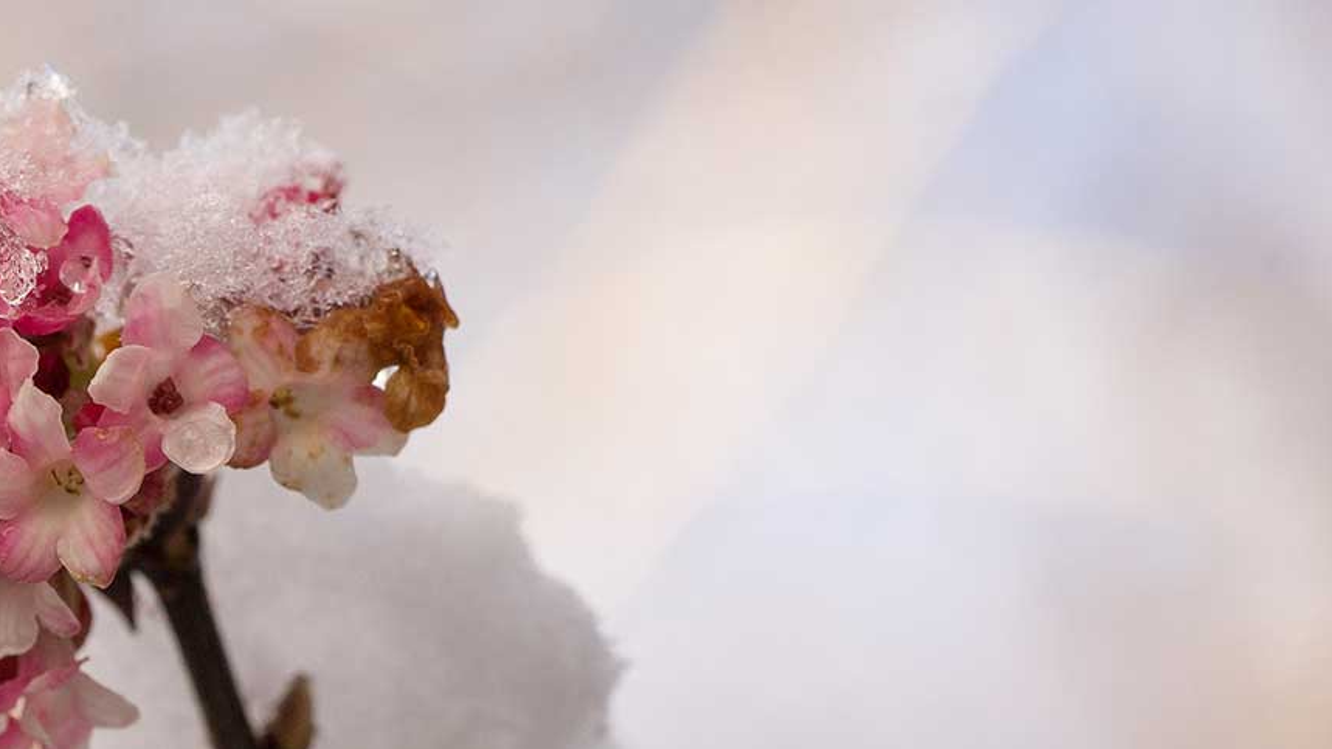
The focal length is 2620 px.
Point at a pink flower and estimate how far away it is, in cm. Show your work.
Pixel: (50, 495)
Edges: (13, 400), (107, 582)
Apparent size = √((107 − 13)² + (582 − 400)²) = 205 px
Physical size ≈ 1.1 cm
Depth = focal length × physical size ÷ apparent size = 2620 × 1.1 ÷ 205 = 14.1 cm
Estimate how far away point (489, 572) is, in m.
0.186
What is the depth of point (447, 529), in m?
0.187
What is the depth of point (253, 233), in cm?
14.6
